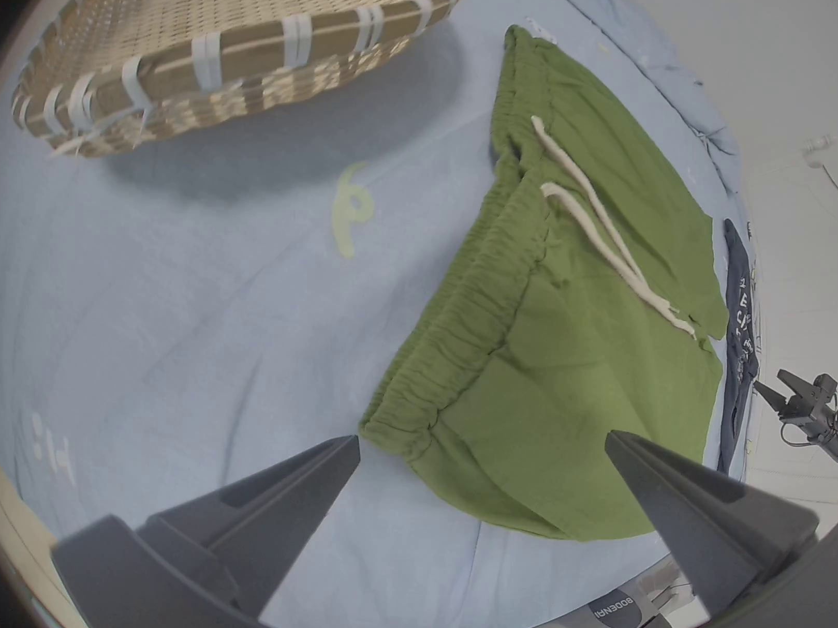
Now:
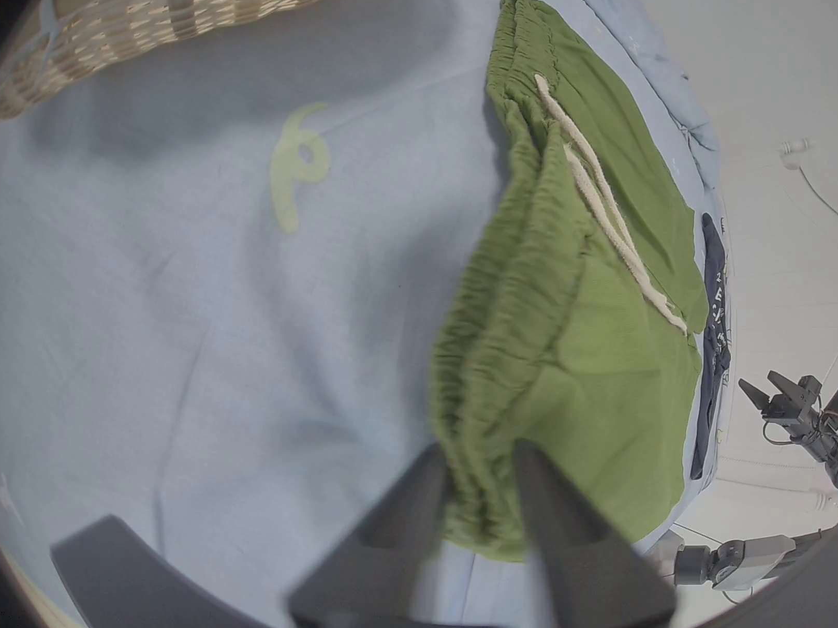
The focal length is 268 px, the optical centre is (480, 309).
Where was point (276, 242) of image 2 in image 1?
[338, 263]
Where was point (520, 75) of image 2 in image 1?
[519, 118]
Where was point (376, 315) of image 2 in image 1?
[409, 315]
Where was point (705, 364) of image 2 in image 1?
[728, 371]
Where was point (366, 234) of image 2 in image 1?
[401, 256]
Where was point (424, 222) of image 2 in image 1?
[444, 246]
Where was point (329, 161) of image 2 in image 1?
[373, 204]
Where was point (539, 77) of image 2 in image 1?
[535, 118]
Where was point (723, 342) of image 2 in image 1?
[750, 349]
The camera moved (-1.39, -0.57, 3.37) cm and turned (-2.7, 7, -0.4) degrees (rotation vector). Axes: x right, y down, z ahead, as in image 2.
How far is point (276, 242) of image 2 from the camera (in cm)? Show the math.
Same point in image 1: (338, 263)
Lens distortion: too large to triangulate
Depth by eye ≈ 7.3 cm
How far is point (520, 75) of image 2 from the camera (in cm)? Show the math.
Same point in image 1: (519, 118)
Lens distortion: too large to triangulate
Depth by eye ≈ 12.2 cm
